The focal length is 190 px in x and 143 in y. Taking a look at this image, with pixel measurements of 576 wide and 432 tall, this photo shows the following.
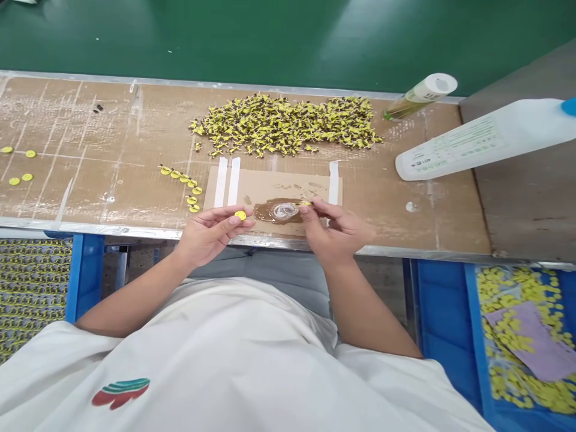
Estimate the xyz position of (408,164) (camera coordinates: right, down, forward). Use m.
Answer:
(0.191, -0.119, 0.426)

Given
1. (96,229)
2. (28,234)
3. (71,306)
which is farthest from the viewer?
(28,234)

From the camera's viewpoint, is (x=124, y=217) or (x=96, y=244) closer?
(x=124, y=217)

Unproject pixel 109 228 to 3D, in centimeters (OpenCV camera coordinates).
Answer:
(-29.5, 2.9, 23.8)

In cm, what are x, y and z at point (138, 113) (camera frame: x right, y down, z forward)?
(-27.9, -27.0, 28.9)

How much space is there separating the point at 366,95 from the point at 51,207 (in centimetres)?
67.7

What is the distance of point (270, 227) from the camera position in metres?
0.340

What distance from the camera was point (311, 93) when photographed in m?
0.426

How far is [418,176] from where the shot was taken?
424mm

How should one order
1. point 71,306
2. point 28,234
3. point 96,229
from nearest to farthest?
point 96,229, point 71,306, point 28,234

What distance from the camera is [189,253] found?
234 millimetres

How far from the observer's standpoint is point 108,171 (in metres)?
0.251

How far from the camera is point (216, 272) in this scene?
393 mm

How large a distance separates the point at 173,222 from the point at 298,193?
0.232 metres

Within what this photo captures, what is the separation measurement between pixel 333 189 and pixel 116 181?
0.398 m

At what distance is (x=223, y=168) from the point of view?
0.329 m

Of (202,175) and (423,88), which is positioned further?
(423,88)

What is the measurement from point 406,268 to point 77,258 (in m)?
0.905

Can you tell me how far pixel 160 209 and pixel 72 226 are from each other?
161mm

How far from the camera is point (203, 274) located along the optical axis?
381 mm

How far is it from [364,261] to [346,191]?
1.041 metres

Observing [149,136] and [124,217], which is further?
[149,136]

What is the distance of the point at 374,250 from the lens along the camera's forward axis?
1.321 ft
